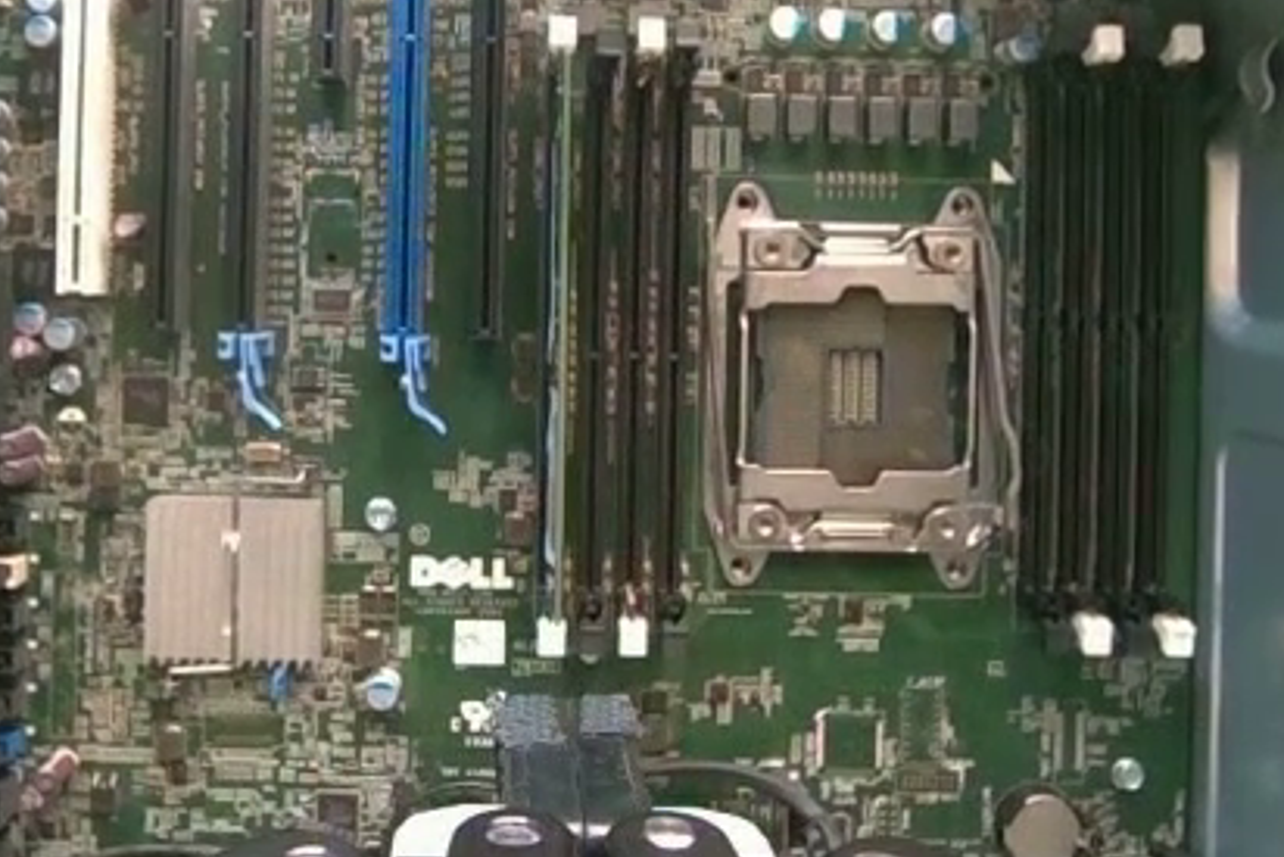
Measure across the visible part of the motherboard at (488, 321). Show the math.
True size ≈ 30.4 cm
Opposite edges: (18, 316), (1193, 330)
Size in pixels = √((1193 − 18)² + (330 − 316)²) = 1175 px
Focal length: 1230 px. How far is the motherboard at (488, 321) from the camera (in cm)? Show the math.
Distance = focal length × true size ÷ size in pixels = 1230 × 30.4 ÷ 1175 = 31.8 cm
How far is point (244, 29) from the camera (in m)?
0.314
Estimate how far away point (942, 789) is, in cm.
31.7
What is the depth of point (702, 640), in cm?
31.7
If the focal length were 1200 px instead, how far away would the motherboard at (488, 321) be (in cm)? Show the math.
Distance = focal length × true size ÷ size in pixels = 1200 × 30.4 ÷ 1175 = 31.0 cm
